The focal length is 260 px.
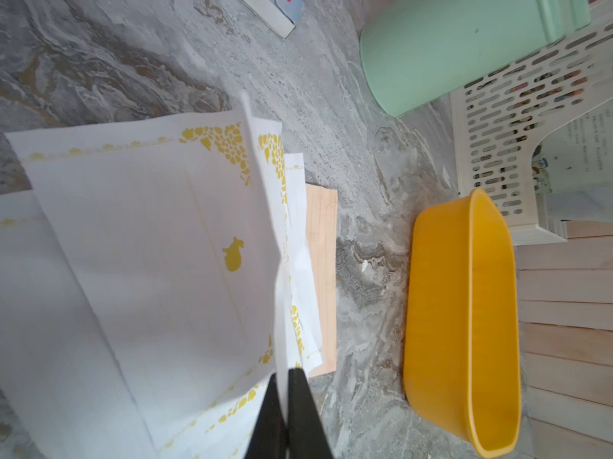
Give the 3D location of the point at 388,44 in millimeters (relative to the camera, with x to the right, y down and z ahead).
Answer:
(79, -170, 263)

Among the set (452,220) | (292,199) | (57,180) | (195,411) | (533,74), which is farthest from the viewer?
(533,74)

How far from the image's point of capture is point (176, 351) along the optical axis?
12.3 centimetres

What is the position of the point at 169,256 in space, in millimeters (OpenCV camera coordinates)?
(-69, 13, 124)

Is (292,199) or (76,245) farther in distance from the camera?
(292,199)

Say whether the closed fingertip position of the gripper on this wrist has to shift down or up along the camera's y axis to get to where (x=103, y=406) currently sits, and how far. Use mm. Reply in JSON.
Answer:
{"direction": "down", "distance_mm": 21}

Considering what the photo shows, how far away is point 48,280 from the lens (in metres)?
0.10

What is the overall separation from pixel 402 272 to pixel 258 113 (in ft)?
0.70

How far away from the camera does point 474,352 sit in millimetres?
333

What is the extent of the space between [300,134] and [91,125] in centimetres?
13.9

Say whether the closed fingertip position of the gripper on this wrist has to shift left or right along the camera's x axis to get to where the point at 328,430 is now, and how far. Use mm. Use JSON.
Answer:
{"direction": "right", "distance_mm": 23}

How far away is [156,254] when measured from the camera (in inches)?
4.75

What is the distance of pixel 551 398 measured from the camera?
23.14 inches

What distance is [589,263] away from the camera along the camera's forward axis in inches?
23.24

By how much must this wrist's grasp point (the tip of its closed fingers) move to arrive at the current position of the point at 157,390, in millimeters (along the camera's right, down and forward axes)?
(-64, 20, 23)

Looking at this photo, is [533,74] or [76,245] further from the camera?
[533,74]

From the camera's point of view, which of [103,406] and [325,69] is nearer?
[103,406]

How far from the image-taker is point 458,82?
26.2cm

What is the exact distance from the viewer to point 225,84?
0.17 m

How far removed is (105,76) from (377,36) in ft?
0.83

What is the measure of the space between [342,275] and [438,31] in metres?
0.21

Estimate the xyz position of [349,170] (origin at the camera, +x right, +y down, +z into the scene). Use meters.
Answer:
(0.039, -0.052, 0.249)

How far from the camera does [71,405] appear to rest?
9.9 centimetres

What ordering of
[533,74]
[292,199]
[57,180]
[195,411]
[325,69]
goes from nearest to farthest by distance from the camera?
[57,180]
[195,411]
[292,199]
[325,69]
[533,74]

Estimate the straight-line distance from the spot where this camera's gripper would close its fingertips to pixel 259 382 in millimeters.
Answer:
71

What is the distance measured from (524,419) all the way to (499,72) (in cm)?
62.1

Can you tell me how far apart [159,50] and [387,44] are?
0.709 ft
